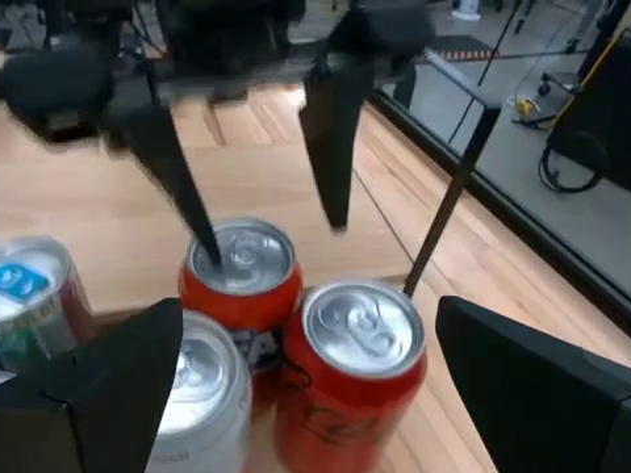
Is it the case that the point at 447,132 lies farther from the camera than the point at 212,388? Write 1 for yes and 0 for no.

1

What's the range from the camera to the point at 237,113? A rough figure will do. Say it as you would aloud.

twenty-three inches

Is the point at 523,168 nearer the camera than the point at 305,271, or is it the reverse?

the point at 305,271

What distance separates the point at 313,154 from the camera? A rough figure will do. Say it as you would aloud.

eight inches

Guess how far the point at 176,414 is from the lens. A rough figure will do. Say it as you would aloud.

six inches

